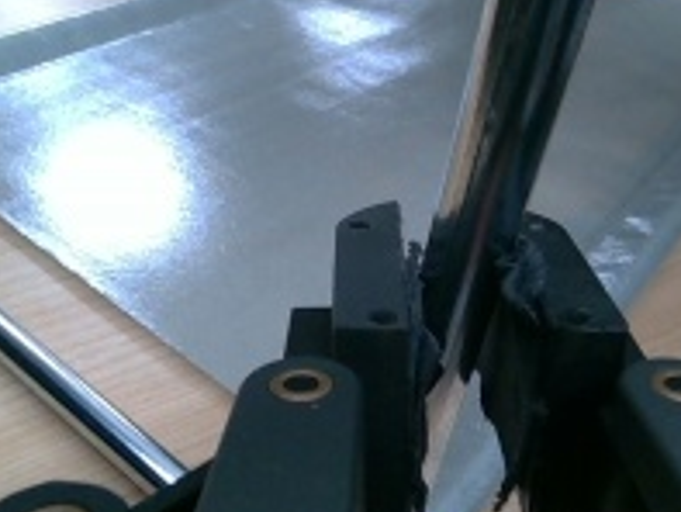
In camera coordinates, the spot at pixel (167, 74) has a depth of 32 cm.
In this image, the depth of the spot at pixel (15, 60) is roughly 32 cm.
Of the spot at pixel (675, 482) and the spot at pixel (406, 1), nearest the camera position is the spot at pixel (675, 482).
